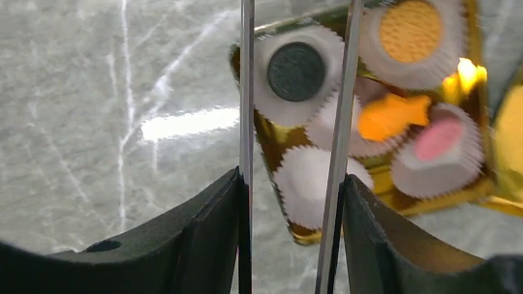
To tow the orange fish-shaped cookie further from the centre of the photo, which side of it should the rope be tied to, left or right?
right
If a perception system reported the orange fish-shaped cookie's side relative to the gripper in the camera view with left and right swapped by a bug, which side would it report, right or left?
left
